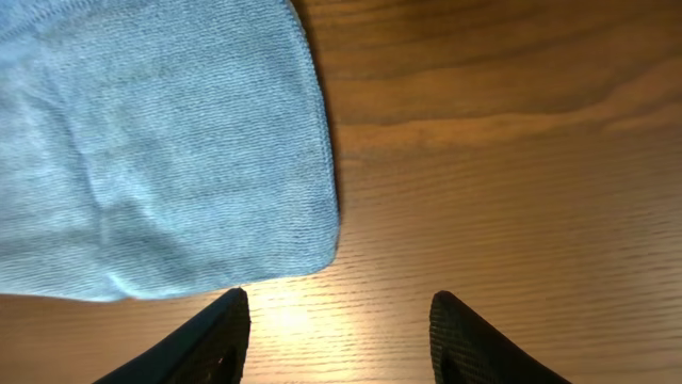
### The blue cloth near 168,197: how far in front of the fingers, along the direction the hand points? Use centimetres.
Something like 11.9 centimetres.

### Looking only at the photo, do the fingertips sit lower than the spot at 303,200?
Yes.

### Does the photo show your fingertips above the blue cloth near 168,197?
No.

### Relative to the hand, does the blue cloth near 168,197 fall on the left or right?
I'm going with left.

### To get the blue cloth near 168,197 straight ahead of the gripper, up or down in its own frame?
Go down.

